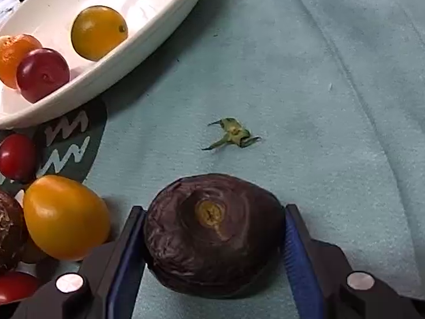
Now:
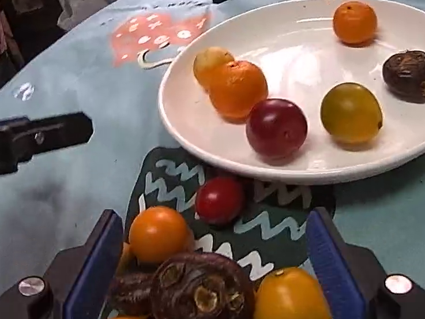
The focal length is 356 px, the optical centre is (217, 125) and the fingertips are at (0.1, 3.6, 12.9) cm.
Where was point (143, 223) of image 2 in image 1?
out of view
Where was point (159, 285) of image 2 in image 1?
out of view
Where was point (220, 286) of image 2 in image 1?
out of view
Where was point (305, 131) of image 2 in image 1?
[65, 68]
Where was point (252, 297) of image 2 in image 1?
[23, 215]
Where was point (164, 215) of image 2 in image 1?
out of view
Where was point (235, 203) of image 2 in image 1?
[27, 153]
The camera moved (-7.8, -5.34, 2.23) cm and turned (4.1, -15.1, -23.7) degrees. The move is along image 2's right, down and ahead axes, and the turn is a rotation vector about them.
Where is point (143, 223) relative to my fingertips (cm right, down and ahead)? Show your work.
Match in image 1: out of view, so can't triangulate
Depth ≈ 19.1 cm
Right of the camera ≈ -4.1 cm
Down from the camera ≈ 5.5 cm
Offset = (right, down, depth) - fingertips = (-4.1, 5.5, 19.1) - (0.1, 3.6, 12.9) = (-4.2, 1.9, 6.2) cm
If I closed now, would that point be between the fingertips? no
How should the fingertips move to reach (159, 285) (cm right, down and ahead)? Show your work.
Match in image 1: out of view, so can't triangulate
Depth ≈ 13.9 cm
Right of the camera ≈ -2.5 cm
Down from the camera ≈ 6.8 cm
Offset = (right, down, depth) - fingertips = (-2.5, 6.8, 13.9) - (0.1, 3.6, 12.9) = (-2.6, 3.2, 1.0) cm
If I closed now, would that point be between the fingertips? no
